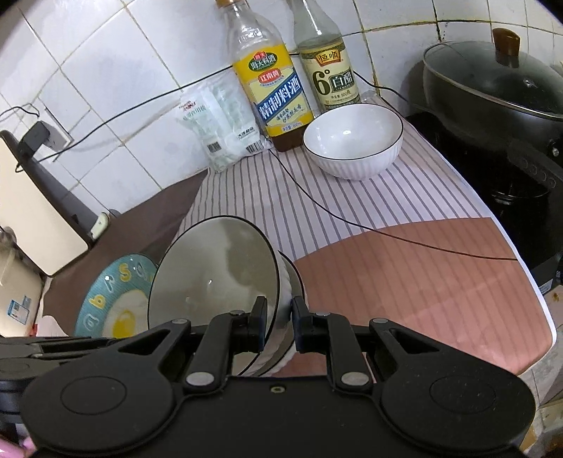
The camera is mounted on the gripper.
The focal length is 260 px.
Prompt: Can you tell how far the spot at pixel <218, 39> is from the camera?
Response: about 11.4 in

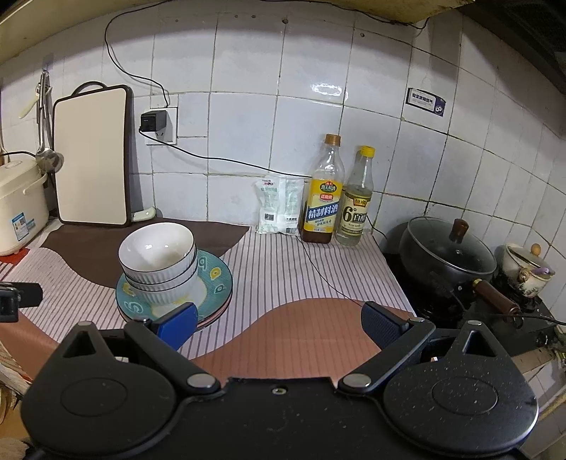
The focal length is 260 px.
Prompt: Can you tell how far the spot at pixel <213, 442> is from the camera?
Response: about 1.5 in

